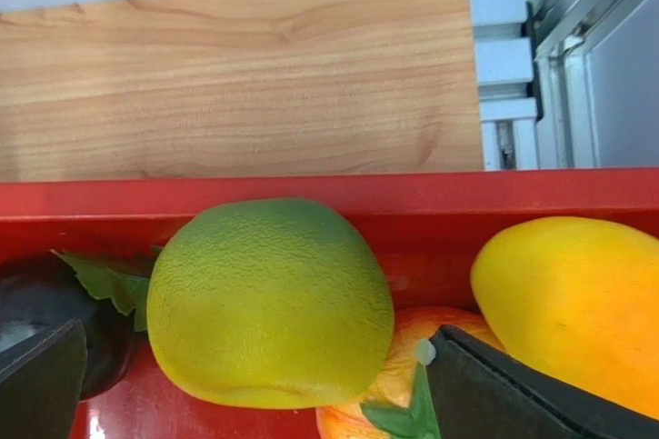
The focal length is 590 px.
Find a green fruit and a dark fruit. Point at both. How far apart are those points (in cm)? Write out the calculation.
Green fruit: at (271, 308), depth ≈ 14.8 cm
Dark fruit: at (32, 297), depth ≈ 21.3 cm
Gap in the image plane ≈ 8.5 cm
Depth gap = 21.3 − 14.8 = 6.5 cm
Straight-line distance = √(gap in the image plane² + depth gap²) = √(8.5² + 6.5²) = 10.7 cm
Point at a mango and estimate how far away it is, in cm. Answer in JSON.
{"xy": [610, 313], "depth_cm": 15.4}
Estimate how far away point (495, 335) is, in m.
0.19
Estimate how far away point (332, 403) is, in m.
0.17
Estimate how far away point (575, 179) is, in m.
0.18
